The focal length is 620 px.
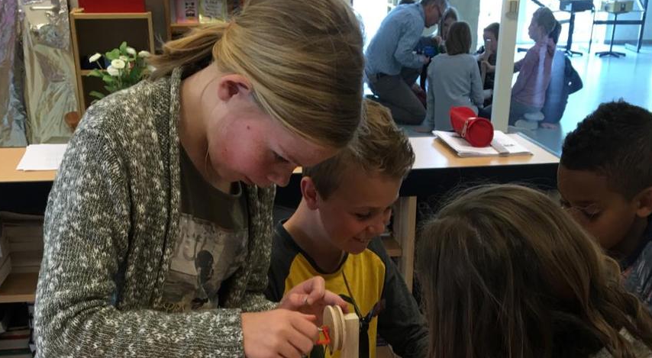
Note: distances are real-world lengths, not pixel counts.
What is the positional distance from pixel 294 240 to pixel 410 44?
289cm

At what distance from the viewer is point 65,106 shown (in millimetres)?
3269

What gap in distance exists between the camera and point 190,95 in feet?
2.74

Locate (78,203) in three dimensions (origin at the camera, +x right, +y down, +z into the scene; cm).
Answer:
(-28, 3, 69)

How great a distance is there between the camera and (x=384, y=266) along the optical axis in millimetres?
1278

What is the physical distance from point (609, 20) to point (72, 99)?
3.38 meters

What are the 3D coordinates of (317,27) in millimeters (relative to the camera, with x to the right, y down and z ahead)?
(-9, -179, 730)

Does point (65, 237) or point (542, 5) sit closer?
point (65, 237)

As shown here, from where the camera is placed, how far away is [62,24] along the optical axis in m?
3.14

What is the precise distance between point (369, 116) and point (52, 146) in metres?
1.15

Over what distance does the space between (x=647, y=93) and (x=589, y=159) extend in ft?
11.3

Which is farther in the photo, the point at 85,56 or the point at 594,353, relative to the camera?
the point at 85,56

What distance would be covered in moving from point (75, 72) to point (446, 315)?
2.92 m

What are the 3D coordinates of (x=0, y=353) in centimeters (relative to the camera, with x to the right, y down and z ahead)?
(-99, 53, 189)

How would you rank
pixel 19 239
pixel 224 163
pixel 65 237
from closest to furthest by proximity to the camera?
pixel 65 237
pixel 224 163
pixel 19 239

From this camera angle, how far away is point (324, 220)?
3.88 ft

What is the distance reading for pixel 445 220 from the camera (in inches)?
30.5

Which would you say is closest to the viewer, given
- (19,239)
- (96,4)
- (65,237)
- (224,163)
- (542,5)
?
(65,237)

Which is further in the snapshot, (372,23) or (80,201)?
(372,23)

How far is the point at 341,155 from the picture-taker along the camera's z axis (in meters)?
1.13

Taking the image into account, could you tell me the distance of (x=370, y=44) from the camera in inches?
155

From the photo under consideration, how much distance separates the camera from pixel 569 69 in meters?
4.10

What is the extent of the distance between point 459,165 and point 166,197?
1.13 meters
